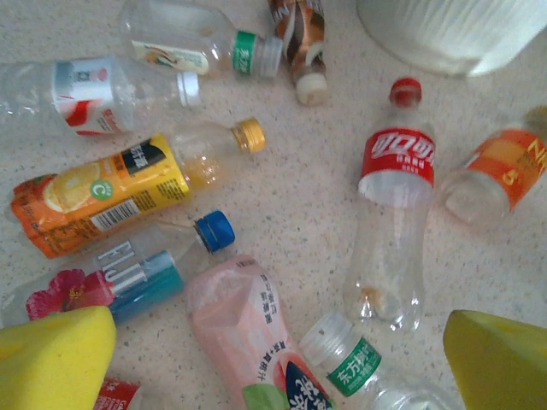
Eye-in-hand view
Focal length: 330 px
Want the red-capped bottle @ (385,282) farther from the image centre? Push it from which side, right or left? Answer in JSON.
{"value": "left"}
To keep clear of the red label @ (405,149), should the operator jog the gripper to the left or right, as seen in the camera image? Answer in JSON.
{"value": "left"}
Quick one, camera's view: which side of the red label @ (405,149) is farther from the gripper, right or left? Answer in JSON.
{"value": "right"}
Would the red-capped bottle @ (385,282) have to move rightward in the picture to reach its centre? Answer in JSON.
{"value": "no"}
